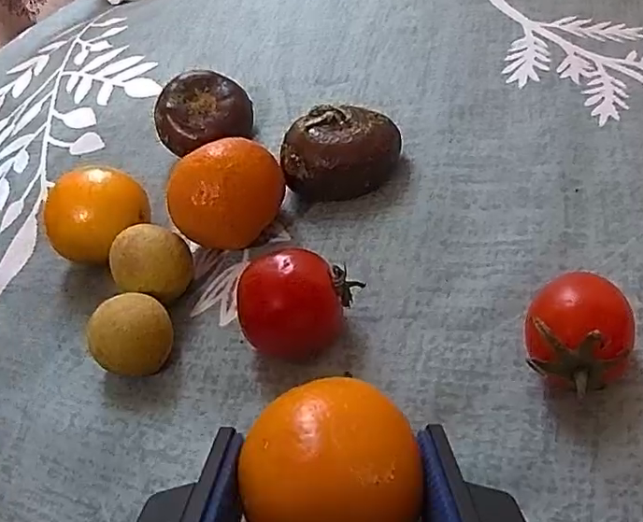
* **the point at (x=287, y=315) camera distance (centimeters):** 14.4
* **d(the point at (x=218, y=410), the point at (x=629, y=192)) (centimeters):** 14.2
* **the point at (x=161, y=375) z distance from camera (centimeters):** 16.6
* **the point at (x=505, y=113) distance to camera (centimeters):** 20.7
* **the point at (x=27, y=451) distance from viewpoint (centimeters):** 15.6
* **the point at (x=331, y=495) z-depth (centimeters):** 9.6
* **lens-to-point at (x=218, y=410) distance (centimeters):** 15.3
